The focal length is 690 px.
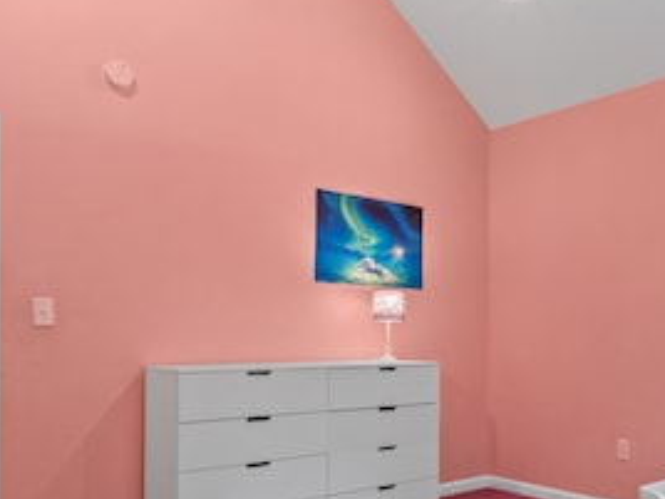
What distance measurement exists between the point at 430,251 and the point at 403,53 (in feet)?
4.29

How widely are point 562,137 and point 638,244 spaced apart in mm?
958

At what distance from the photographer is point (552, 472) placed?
14.1 ft

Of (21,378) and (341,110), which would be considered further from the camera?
(341,110)

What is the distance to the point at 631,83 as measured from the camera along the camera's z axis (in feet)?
13.4

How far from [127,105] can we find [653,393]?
3.23m

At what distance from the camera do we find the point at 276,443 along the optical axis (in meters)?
3.44

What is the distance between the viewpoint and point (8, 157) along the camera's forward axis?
134 inches

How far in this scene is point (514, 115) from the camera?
4849mm

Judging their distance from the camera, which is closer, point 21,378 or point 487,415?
point 21,378

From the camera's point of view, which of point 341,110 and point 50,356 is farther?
point 341,110

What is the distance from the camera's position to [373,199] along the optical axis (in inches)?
175

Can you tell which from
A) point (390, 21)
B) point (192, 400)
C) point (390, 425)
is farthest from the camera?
point (390, 21)

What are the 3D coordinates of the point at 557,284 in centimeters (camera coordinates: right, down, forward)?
(152, 24, 446)

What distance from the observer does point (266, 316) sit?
399 cm

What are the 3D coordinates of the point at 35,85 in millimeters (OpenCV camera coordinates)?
(-1272, -696, 3491)

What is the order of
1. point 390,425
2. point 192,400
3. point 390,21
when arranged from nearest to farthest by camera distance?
1. point 192,400
2. point 390,425
3. point 390,21

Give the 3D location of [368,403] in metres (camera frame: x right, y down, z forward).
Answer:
(0.21, 0.86, 3.75)

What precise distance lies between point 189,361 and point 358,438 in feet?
3.18

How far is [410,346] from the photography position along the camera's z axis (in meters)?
4.53

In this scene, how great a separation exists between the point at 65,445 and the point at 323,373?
4.01ft

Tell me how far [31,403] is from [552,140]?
11.2ft

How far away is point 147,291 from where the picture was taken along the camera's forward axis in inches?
143
